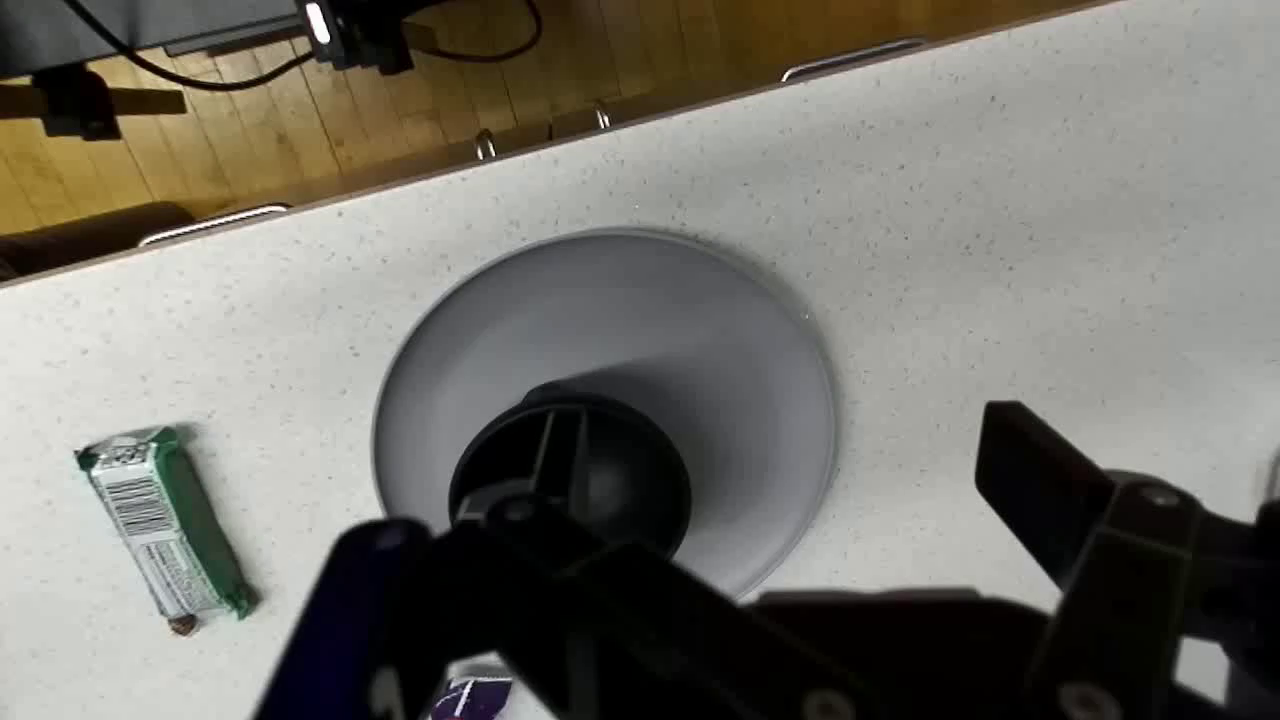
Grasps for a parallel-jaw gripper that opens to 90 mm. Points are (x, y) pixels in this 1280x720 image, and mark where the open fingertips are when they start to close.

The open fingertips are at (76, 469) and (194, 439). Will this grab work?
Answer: No

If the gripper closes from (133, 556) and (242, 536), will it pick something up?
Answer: Yes

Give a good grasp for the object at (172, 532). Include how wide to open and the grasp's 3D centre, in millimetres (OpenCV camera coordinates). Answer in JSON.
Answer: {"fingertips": [[118, 546], [255, 545]], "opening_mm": 73, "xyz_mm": [-262, 111, 416]}

